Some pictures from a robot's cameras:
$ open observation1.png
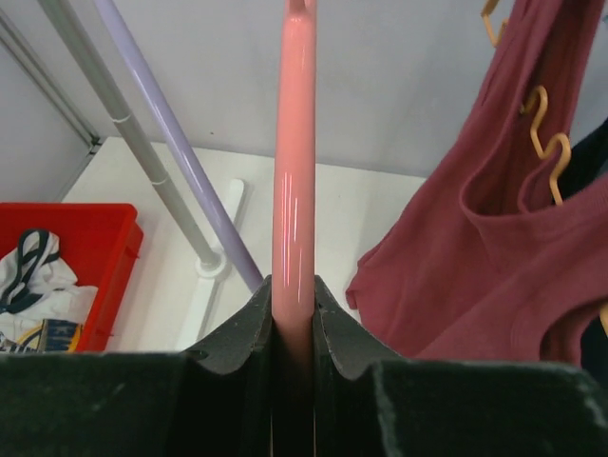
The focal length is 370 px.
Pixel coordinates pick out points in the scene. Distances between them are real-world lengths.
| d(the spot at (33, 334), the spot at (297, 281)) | 63.0 cm |
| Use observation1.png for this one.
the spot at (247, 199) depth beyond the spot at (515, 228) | 48.5 cm |
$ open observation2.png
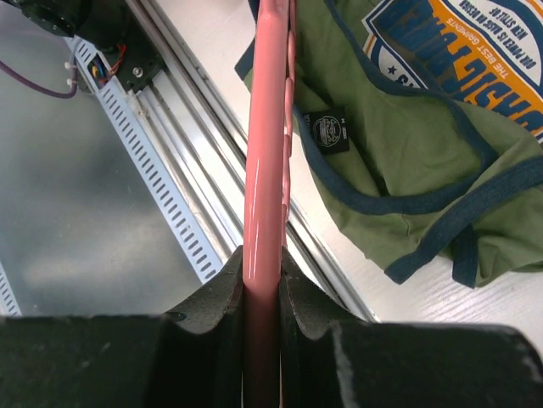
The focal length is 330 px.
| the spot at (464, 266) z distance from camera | 25.8 cm |
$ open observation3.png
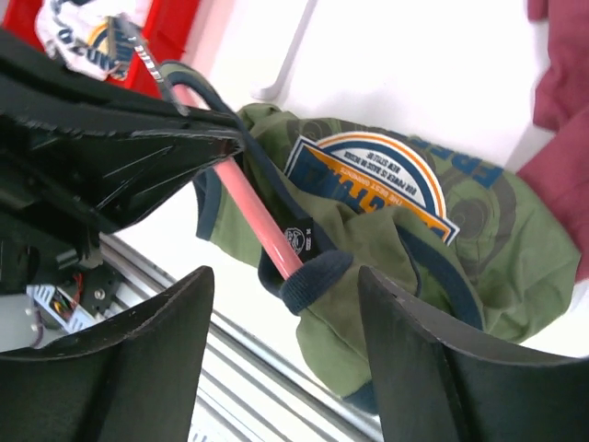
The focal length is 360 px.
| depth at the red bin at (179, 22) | 46.2 cm |
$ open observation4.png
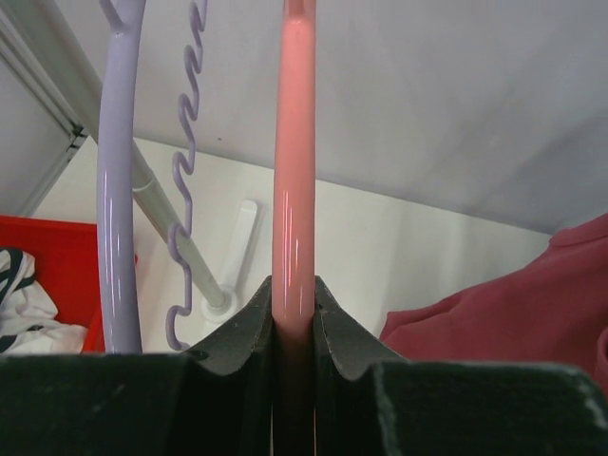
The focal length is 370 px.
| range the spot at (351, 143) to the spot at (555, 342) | 39.2 cm |
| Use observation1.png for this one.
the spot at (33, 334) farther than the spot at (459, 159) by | 21.6 cm |
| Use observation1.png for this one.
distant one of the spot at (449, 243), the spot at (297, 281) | The spot at (449, 243) |
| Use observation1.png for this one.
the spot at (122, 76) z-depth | 71.2 cm |
